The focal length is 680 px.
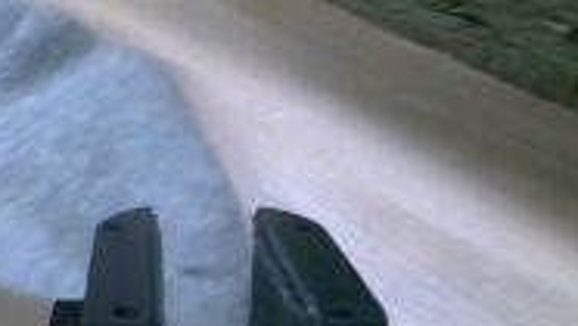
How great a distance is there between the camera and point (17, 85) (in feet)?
0.566

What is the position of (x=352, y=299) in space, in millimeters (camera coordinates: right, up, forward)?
(7, -15, 76)

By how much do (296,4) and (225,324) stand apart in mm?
93

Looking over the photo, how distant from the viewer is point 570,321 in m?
0.129

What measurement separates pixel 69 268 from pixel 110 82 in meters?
0.052

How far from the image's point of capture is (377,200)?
14.6 centimetres

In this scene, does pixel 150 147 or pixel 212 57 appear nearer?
pixel 150 147

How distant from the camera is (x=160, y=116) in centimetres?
15.9

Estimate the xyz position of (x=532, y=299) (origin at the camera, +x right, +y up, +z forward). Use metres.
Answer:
(0.043, -0.025, 0.132)

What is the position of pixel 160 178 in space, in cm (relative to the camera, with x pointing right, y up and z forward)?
(-2.8, -0.3, 14.3)

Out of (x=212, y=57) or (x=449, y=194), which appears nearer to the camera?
(x=449, y=194)

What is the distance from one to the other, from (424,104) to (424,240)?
0.107 feet

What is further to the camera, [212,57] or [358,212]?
[212,57]

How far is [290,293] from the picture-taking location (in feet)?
0.266

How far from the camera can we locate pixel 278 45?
0.565ft

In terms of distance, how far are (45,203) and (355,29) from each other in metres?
0.085

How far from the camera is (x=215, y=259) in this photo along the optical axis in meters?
0.125

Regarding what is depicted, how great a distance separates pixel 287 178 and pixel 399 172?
23mm

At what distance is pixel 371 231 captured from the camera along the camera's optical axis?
5.62 inches

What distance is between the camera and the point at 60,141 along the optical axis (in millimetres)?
157
